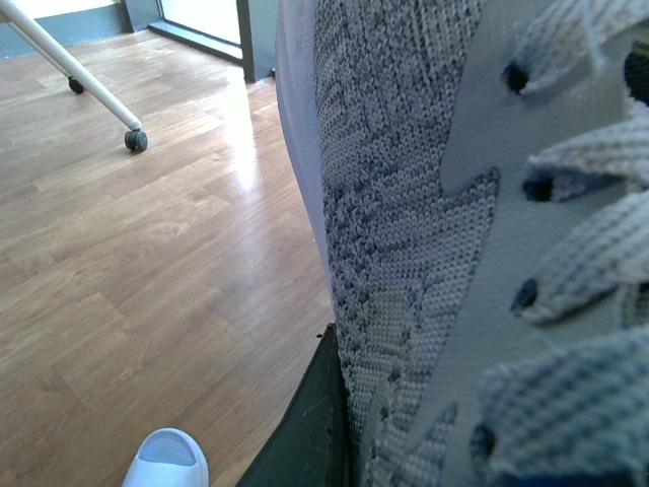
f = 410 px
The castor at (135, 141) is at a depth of 1.065 metres.
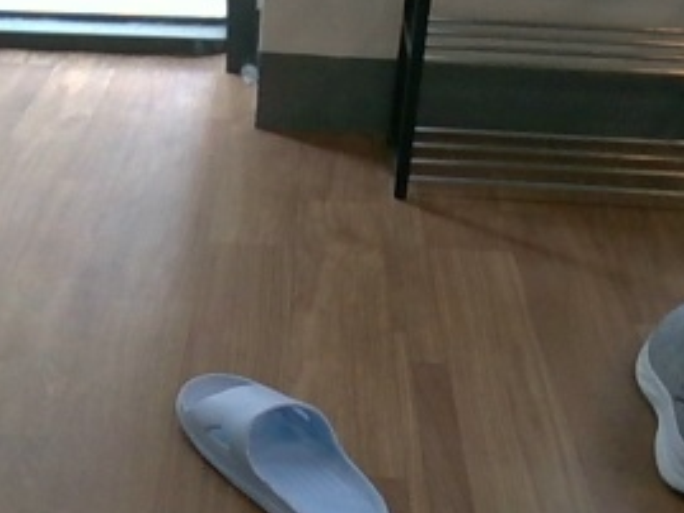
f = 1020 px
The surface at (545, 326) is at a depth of 1.088 metres.
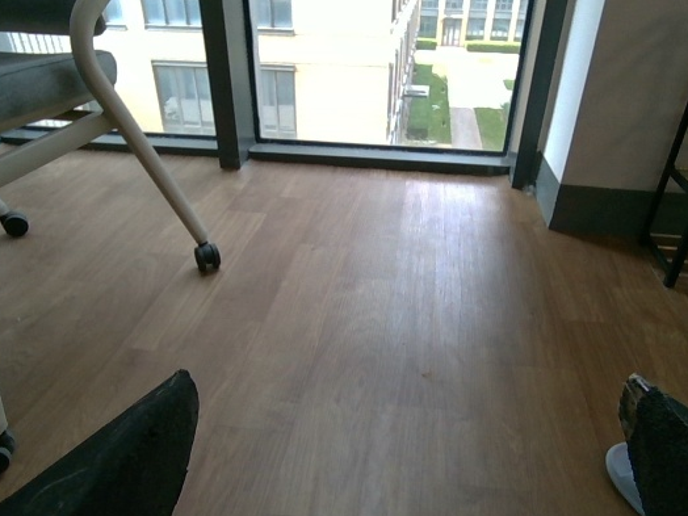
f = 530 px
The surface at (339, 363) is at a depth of 0.812 metres.
